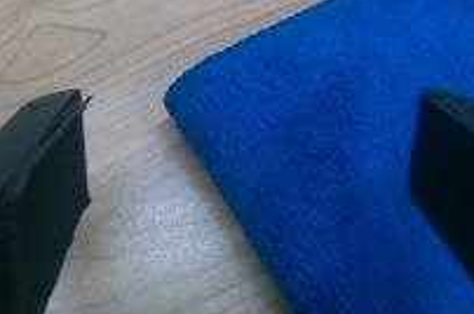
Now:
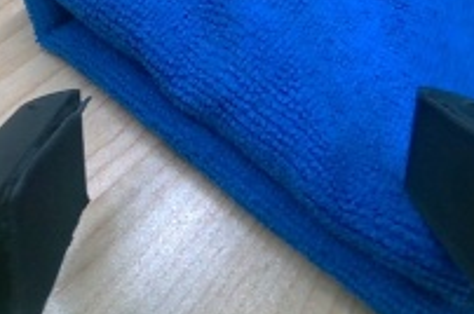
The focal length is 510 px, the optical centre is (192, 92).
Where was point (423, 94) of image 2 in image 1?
on the gripper
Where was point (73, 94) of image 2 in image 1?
on the gripper
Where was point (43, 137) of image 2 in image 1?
on the gripper
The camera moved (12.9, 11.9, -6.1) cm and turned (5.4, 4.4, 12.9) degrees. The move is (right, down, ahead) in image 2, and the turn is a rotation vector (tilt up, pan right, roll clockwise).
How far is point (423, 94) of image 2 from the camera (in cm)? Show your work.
Same point in image 1: it moves with the camera, so can't triangulate
Depth by eye ≈ 8.9 cm
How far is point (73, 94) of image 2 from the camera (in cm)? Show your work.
Same point in image 1: it moves with the camera, so can't triangulate
Depth by eye ≈ 9.5 cm
